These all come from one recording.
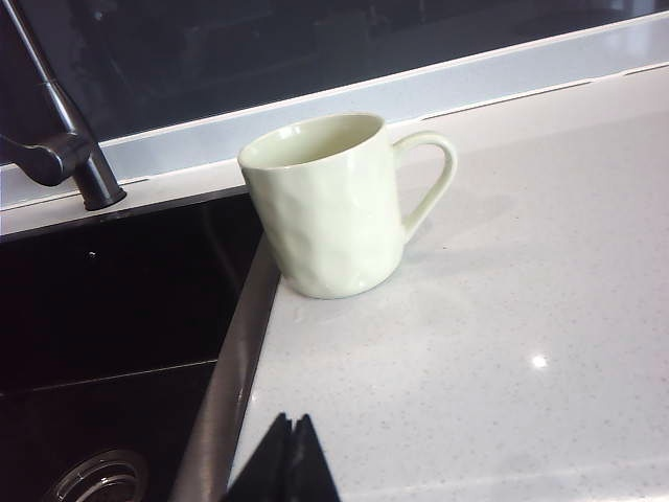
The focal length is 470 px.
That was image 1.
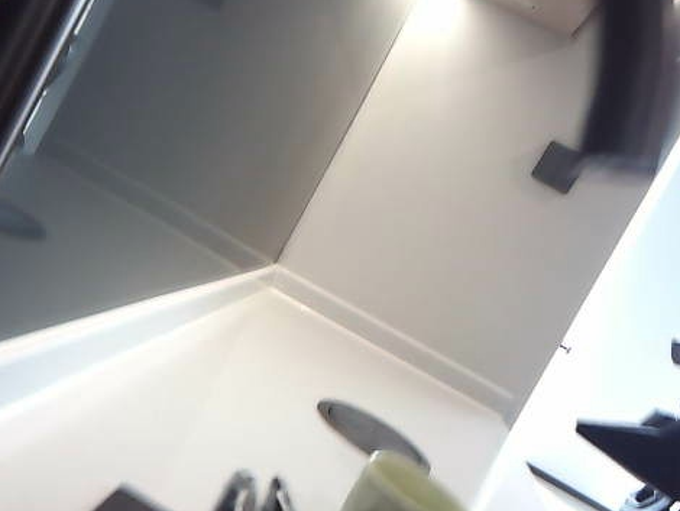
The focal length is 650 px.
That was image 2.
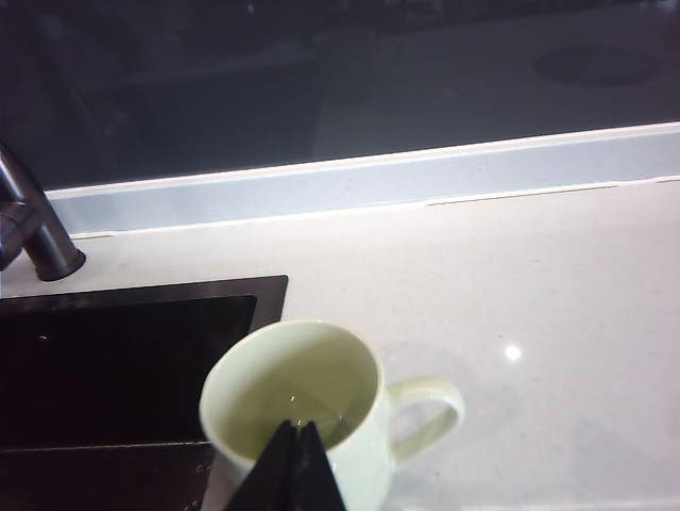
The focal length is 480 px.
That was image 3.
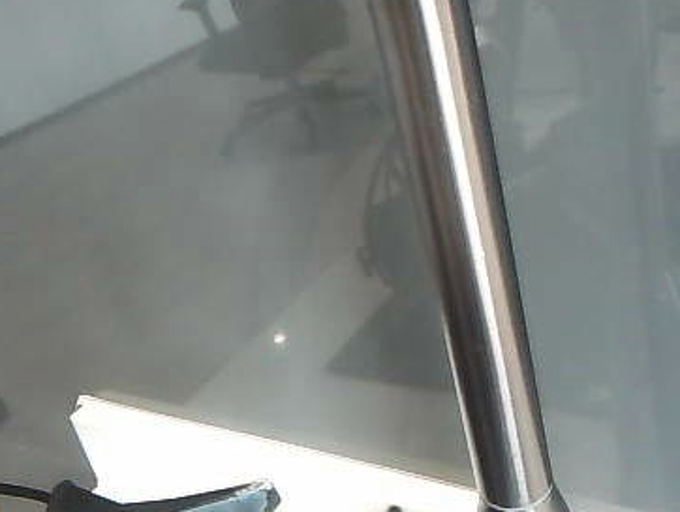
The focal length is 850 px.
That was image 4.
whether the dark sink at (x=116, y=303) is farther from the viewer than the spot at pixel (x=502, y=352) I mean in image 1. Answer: yes
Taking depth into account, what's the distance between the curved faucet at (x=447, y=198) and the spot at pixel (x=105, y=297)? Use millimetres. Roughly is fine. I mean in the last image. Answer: about 291 millimetres
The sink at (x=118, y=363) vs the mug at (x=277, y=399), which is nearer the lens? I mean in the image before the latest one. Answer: the mug
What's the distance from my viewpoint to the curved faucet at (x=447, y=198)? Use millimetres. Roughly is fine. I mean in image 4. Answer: about 224 millimetres
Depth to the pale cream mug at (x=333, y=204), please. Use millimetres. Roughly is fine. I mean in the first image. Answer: about 259 millimetres
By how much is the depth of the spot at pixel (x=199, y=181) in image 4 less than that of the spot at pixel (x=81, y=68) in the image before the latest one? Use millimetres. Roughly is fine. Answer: 76 millimetres
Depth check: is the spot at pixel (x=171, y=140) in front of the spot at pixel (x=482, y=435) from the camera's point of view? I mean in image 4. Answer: no
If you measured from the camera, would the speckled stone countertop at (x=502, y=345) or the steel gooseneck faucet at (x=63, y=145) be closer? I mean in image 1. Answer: the speckled stone countertop
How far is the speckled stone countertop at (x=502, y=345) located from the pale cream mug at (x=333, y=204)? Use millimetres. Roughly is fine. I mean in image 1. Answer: about 112 millimetres
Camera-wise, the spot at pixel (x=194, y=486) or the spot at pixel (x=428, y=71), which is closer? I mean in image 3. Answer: the spot at pixel (x=194, y=486)
